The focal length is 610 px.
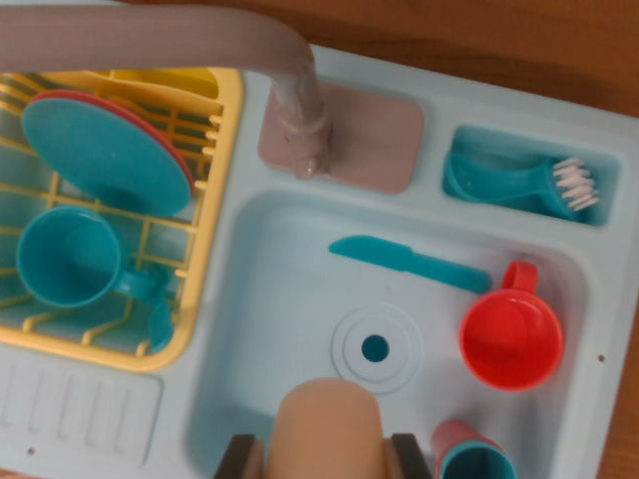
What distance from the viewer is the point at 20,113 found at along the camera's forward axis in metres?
0.36

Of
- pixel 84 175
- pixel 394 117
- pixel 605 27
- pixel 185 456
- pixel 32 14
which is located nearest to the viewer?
pixel 32 14

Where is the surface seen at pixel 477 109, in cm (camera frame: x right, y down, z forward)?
(8.7, -7.2, 34.1)

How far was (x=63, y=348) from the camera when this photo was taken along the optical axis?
0.34 m

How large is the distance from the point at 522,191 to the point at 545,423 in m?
0.14

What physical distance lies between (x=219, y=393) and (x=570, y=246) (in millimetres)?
229

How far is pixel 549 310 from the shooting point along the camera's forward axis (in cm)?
35.9

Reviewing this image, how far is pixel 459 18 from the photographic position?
1.464ft

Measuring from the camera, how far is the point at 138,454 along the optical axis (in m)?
0.35

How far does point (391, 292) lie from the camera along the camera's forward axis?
1.320 ft

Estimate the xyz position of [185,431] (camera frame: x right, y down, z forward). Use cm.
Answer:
(-7.5, 10.8, 34.8)

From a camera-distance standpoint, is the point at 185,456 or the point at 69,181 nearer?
the point at 185,456

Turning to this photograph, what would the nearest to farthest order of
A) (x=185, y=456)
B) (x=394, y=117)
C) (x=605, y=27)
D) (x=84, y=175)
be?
(x=394, y=117) → (x=185, y=456) → (x=84, y=175) → (x=605, y=27)

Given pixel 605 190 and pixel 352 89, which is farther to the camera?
pixel 605 190

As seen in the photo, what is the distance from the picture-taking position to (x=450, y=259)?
15.74 inches

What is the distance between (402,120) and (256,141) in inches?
3.15

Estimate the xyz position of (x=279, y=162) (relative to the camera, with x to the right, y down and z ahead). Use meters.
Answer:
(-0.021, -0.041, 0.327)

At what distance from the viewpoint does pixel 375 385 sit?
401 mm

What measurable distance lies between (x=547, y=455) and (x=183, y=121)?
293 mm

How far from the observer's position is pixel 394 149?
32.7 cm

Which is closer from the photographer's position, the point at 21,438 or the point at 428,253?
the point at 21,438

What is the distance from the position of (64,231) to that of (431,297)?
0.24 meters
